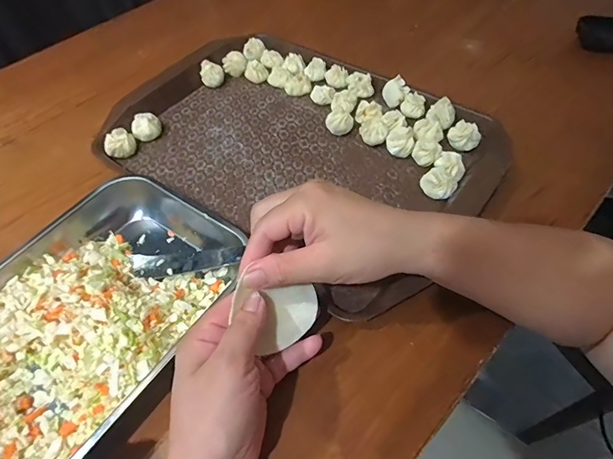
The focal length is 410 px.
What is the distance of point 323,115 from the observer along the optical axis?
49.4 centimetres

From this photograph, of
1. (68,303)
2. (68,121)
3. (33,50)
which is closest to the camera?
(68,303)

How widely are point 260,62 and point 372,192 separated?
0.867 feet

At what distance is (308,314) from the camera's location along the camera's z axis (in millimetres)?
302

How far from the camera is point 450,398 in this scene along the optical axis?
0.31 m

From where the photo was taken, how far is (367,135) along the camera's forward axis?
453 mm

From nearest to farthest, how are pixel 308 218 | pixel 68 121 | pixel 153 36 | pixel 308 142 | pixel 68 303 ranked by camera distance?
pixel 308 218
pixel 68 303
pixel 308 142
pixel 68 121
pixel 153 36

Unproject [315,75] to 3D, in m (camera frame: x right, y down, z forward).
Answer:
(0.012, -0.202, 0.534)

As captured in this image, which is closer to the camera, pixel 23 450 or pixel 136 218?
pixel 23 450

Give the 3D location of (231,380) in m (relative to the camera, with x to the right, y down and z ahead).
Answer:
(-0.043, 0.087, 0.235)

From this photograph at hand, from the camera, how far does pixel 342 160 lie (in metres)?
0.45

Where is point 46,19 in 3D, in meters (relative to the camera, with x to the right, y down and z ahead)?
(-0.767, -0.620, 1.203)

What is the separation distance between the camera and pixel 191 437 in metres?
0.23

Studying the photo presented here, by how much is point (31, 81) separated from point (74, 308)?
1.424ft

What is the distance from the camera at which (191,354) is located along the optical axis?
0.25m

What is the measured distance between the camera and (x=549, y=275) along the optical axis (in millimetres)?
289

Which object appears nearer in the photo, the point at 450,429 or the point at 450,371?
the point at 450,371

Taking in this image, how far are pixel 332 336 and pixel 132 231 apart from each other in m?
0.23

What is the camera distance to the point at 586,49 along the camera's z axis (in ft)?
1.90

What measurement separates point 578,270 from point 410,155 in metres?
0.20

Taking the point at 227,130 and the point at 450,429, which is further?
the point at 450,429

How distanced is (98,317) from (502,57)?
636 millimetres

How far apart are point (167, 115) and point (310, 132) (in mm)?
190
